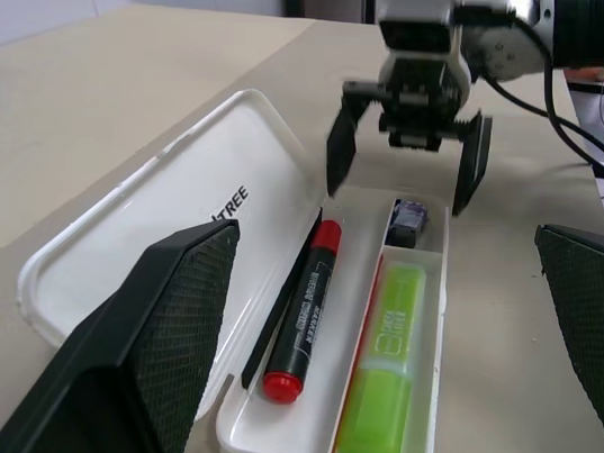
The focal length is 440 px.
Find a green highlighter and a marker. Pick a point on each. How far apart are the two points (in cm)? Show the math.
Green highlighter: pixel (371, 434), depth: about 18.4 cm
Marker: pixel (284, 380), depth: about 20.2 cm
Difference in the image plane: about 4.3 cm
Depth difference = 20.2 - 18.4 = 1.8 cm
Total distance = sqrt(difference in the image plane^2 + depth difference^2) = sqrt(4.3^2 + 1.8^2) = 4.7 cm
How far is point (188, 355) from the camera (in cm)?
7.2
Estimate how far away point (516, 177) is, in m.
0.36
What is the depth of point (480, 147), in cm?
26.4
